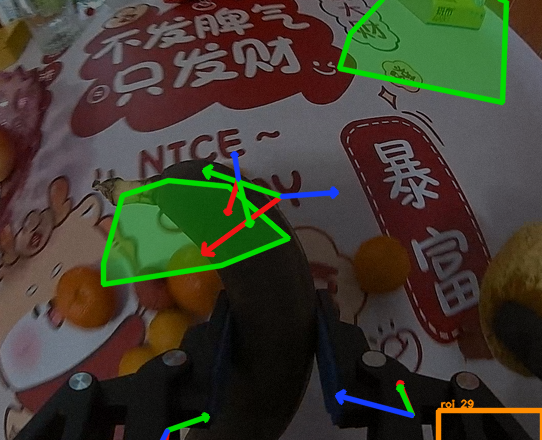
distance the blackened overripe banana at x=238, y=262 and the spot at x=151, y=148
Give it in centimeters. 19.5 cm
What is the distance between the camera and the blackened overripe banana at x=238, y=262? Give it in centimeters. 11.0 cm
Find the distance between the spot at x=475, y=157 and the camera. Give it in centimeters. 26.6 cm
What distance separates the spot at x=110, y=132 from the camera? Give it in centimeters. 27.0 cm
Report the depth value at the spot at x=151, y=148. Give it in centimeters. 26.1 cm
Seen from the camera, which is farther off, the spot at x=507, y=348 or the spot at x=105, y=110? the spot at x=105, y=110
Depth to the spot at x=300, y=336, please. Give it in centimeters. 9.8 cm
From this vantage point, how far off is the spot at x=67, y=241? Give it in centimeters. 22.3 cm
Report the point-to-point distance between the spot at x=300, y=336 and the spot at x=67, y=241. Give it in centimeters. 21.9 cm
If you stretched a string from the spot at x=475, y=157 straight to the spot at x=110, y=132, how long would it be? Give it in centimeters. 36.6 cm
